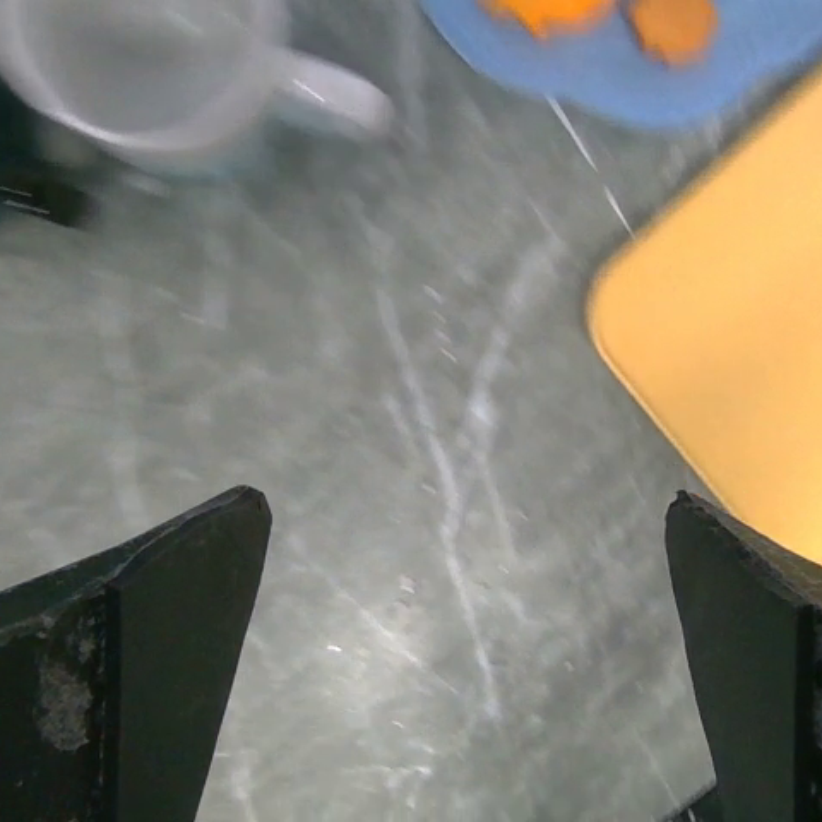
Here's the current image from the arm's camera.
1. Would a small rightward step of the gripper, as seen by the wrist camera, shrink its side-to-side gap to the white mug?
no
2. Nudging the white mug so it sits nearer the image's vertical centre line means moving it which way, left or right?
right
